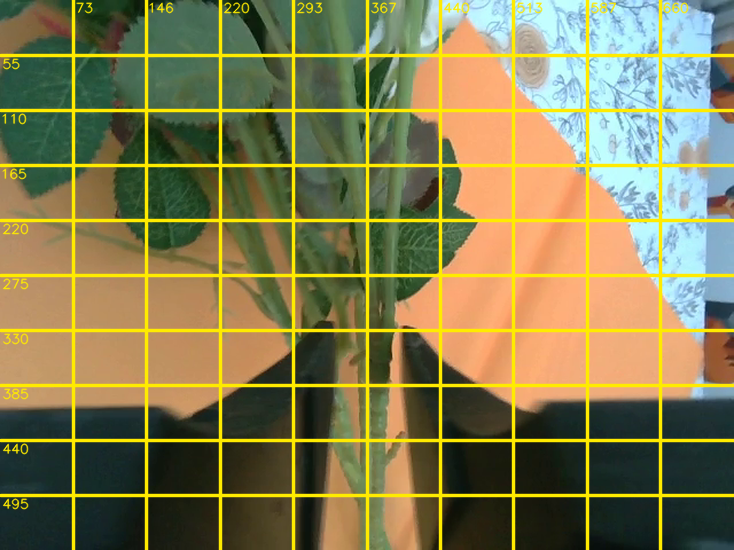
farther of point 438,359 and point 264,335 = point 264,335
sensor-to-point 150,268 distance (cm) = 17
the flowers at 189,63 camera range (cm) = 11
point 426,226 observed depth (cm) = 15
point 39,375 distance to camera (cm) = 15
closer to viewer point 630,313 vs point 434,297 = point 434,297
